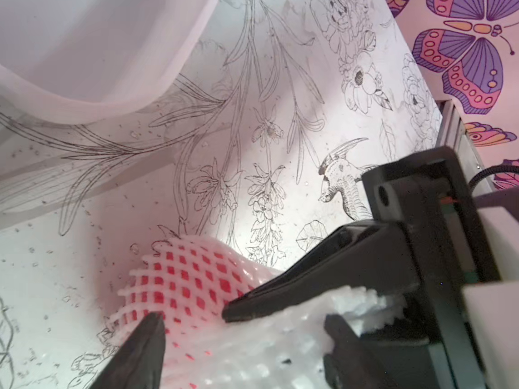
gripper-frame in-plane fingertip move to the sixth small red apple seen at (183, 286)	left 3 cm, then down 4 cm
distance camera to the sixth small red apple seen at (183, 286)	16 cm
